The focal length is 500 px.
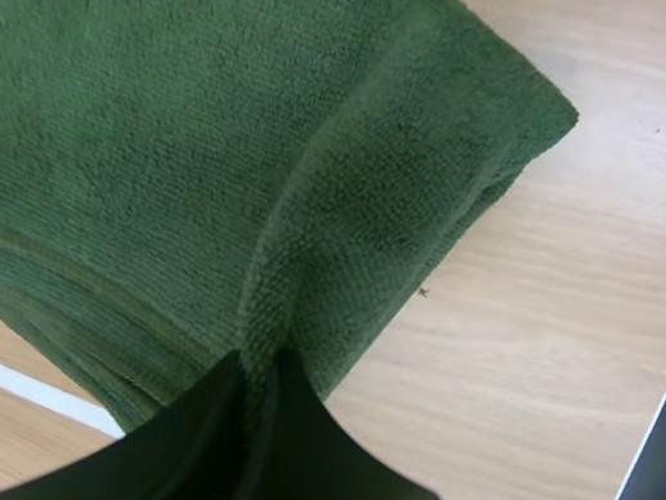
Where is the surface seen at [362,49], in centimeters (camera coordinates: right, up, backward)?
(0.9, 6.6, -16.2)

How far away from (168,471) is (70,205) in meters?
0.15

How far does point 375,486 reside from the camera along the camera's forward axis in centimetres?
6.1

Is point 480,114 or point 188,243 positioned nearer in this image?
point 480,114

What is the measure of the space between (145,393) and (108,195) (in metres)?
0.08

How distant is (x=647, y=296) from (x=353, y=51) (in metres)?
0.13

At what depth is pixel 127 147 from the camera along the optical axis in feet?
0.59

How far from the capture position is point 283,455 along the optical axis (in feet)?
0.23

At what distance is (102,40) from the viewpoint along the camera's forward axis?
6.95 inches

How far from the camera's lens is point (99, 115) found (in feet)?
0.59

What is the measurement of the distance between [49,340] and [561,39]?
0.23m

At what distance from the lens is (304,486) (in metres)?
0.06

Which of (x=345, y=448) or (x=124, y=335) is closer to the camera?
(x=345, y=448)

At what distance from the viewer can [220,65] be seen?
0.17 m

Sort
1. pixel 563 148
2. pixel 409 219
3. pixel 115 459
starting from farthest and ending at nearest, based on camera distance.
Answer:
pixel 563 148 > pixel 409 219 > pixel 115 459

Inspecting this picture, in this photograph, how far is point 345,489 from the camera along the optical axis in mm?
59

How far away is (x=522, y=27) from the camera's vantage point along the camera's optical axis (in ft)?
0.54

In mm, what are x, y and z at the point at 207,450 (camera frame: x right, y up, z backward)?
(-20, -32, -79)

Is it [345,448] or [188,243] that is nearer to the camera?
[345,448]

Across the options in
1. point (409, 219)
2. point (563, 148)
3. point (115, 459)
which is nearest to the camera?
point (115, 459)

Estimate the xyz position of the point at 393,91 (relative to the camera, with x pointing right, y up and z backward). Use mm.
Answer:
(18, 48, -152)

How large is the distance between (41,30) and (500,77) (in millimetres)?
165

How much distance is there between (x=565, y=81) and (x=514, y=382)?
0.11m
